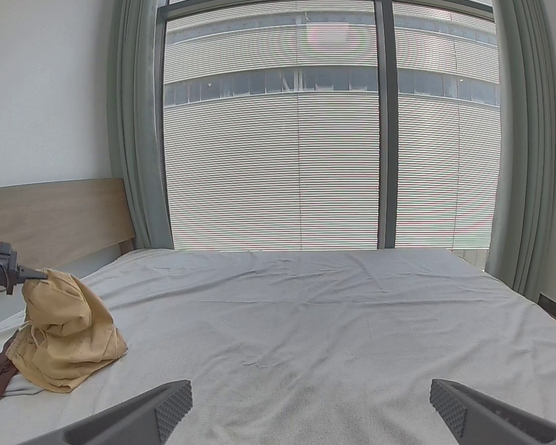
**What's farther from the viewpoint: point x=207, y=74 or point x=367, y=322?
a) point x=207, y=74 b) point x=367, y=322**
a) point x=207, y=74

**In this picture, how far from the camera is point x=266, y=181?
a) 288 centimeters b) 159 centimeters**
b) 159 centimeters

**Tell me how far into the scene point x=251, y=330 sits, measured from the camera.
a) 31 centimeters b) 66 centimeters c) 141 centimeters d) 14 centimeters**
b) 66 centimeters

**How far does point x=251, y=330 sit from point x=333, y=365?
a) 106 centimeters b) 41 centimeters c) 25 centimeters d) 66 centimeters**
c) 25 centimeters

